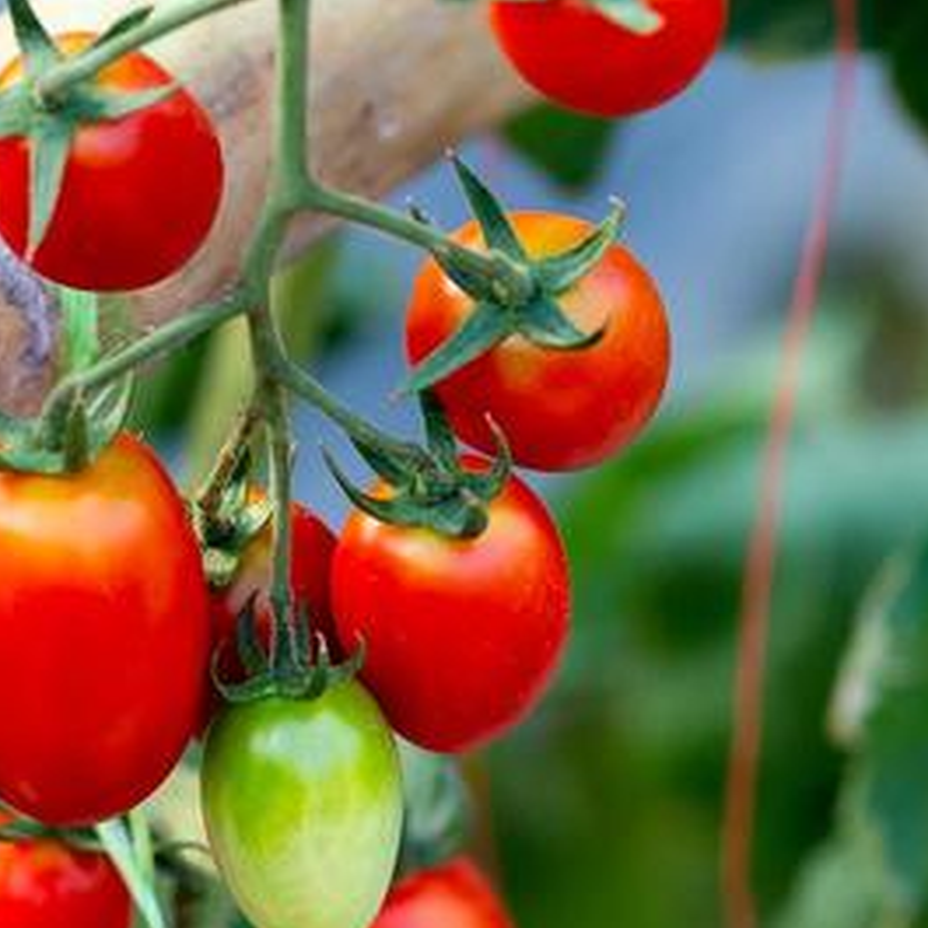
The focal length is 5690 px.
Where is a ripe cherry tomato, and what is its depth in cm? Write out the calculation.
Location: (68, 632)
Opposite edges: (61, 478), (75, 821)
Span in the image = sqrt((75 - 61)^2 + (821 - 478)^2) = 343 px
Real span ≈ 3.6 cm
Depth = focal length * real span / span in the image = 5690 * 3.6 / 343 = 59.7 cm
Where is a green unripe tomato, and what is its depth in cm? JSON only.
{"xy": [306, 814], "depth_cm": 59.9}
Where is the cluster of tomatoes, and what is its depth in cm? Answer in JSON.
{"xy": [281, 831], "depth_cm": 60.0}
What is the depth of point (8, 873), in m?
0.650
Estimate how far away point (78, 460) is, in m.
0.593
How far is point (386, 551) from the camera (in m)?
0.609
